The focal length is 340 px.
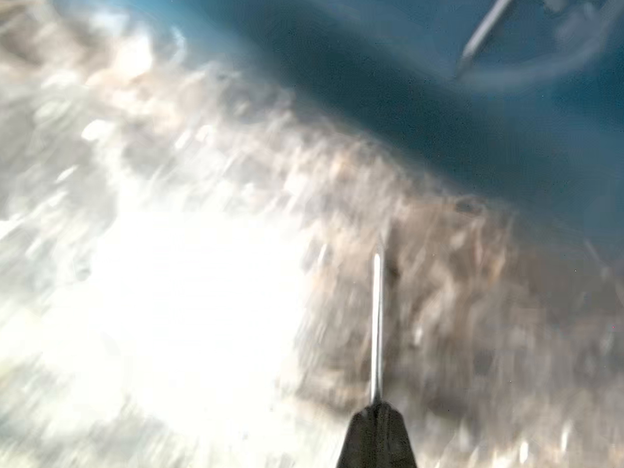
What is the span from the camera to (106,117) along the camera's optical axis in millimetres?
95

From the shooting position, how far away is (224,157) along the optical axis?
0.091 metres

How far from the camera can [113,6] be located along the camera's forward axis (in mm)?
87

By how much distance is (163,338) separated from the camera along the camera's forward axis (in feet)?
0.357

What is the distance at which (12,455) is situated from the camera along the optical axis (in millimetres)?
132

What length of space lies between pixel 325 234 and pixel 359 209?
1.1 cm

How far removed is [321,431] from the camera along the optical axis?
0.352ft

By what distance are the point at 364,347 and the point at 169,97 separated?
0.262 ft

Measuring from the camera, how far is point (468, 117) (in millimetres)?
74

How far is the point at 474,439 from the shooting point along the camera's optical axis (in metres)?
0.098

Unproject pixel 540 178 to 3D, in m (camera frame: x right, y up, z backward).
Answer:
(0.057, 0.013, -0.075)

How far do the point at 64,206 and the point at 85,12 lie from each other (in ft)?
0.150

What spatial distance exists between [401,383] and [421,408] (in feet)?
0.033

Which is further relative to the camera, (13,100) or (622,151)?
(13,100)

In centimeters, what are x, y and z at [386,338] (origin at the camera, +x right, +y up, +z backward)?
(2.2, -2.8, -9.5)

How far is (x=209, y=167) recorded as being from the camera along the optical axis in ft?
0.303

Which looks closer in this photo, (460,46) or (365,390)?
(460,46)

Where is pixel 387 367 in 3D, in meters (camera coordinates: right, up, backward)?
(0.023, -0.037, -0.097)

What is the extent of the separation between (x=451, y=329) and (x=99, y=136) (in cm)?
10.4
